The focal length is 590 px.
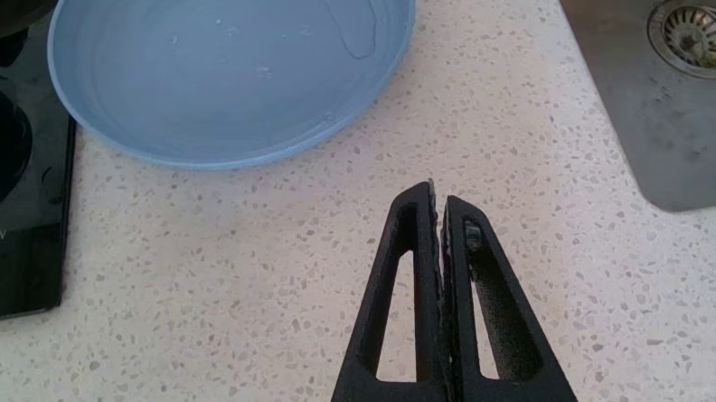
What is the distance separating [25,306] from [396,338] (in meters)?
0.179

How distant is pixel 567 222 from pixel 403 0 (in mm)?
154

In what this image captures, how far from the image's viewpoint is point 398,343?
264mm

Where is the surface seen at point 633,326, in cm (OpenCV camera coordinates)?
(12.4, 5.7, 25.7)

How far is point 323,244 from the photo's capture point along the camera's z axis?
11.45 inches

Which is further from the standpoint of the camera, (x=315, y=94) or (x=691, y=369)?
(x=315, y=94)

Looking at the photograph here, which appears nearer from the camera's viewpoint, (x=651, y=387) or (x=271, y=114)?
(x=651, y=387)

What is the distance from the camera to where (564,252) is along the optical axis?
27.7cm

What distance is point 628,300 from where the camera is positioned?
0.864ft

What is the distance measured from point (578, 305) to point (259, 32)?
0.795ft

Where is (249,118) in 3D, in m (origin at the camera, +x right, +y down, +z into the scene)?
(-0.060, -0.045, 0.329)

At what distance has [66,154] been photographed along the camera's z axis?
1.074 feet

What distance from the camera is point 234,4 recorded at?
37.7 cm

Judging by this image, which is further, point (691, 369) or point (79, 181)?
point (79, 181)

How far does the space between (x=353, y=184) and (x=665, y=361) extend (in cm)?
16.8

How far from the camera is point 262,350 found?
26.8cm

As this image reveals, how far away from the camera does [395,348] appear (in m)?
0.263

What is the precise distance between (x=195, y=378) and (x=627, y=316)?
0.199m

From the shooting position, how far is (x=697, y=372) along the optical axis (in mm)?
246

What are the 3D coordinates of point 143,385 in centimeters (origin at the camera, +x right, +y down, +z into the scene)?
(-9.8, 8.5, 26.6)

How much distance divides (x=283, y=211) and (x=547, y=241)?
132 millimetres
